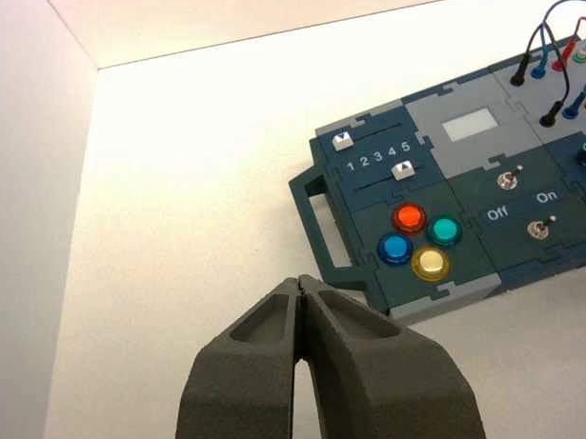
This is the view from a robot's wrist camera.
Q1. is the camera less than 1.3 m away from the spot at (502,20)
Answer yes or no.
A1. Yes.

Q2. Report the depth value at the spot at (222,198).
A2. 55.1 cm.

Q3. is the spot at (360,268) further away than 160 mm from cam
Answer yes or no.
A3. Yes.

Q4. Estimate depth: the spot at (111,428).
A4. 45.9 cm.

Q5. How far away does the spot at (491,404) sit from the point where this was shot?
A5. 41.0 cm.

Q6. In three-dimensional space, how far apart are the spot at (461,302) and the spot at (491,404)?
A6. 10.7 cm.

